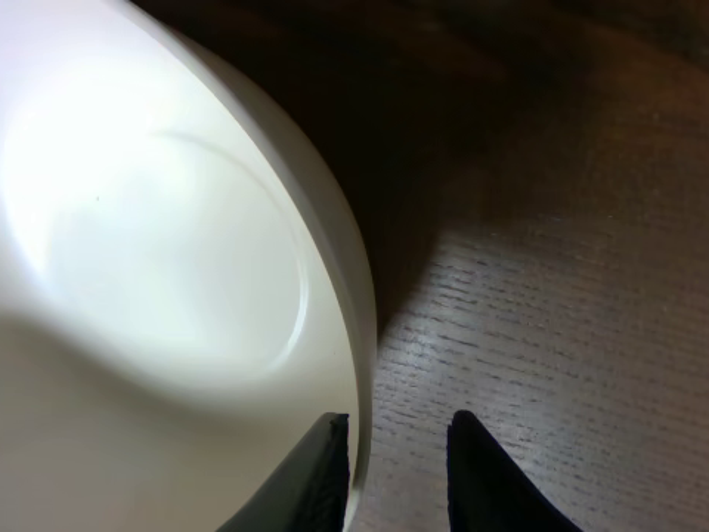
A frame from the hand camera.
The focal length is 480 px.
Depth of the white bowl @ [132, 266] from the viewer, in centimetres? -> The depth is 17.4 centimetres.
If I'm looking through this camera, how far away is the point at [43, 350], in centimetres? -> The camera is 18.4 centimetres from the point at [43, 350].
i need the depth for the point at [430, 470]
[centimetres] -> About 17.2 centimetres.
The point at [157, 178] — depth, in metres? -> The depth is 0.159 metres.
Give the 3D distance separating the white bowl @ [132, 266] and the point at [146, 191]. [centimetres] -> My estimate is 2.9 centimetres.
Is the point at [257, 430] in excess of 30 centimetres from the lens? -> No
